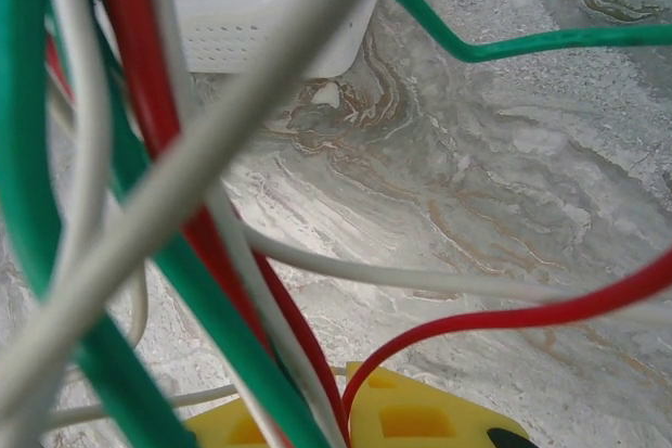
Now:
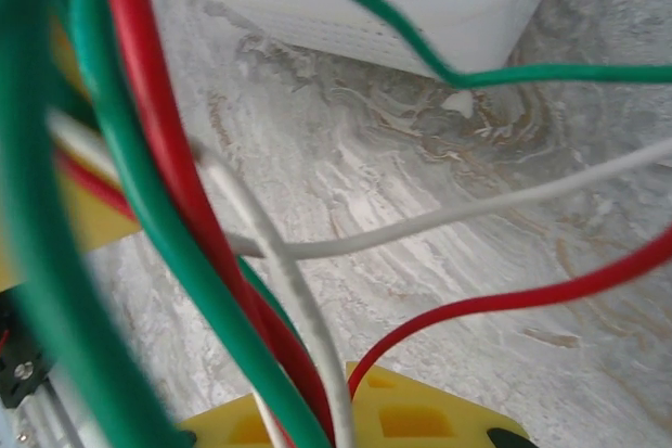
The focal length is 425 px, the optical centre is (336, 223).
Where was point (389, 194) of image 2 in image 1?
[276, 193]
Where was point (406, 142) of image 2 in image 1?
[285, 141]
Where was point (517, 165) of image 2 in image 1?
[385, 141]
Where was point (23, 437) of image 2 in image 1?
out of view
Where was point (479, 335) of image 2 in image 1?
[375, 308]
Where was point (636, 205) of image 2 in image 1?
[489, 155]
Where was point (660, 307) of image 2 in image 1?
[523, 242]
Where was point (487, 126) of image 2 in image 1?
[354, 111]
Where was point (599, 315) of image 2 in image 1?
[475, 261]
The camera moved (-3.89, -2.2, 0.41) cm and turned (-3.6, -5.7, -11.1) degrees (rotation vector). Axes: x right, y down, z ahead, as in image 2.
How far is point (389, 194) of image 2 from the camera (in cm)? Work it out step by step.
In image 1: (276, 193)
Lens distortion: small
With the camera's turn undone = (276, 193) rotated by (3.6, 5.7, 11.1) degrees = (328, 160)
Disparity in x = 328 - 389 = -61 px
Pixels from centre = 328 - 336 = -8 px
Depth = (focal length × move right - pixels from centre × move ahead) / disparity = (425 × (-3.89) - (-8) × 0.41) / (-61) = (-1653.25 - (-3.28)) / (-61) = -1649.97 / (-61) = 27.0 cm
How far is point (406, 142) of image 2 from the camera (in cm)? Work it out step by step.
In image 1: (285, 141)
Lens distortion: small
With the camera's turn undone = (285, 141) rotated by (3.6, 5.7, 11.1) degrees = (346, 109)
Disparity in x = 346 - 406 = -60 px
Pixels from centre = 346 - 336 = 10 px
Depth = (focal length × move right - pixels from centre × move ahead) / disparity = (425 × (-3.89) - 10 × 0.41) / (-60) = (-1653.25 - 4.1) / (-60) = -1657.35 / (-60) = 27.6 cm
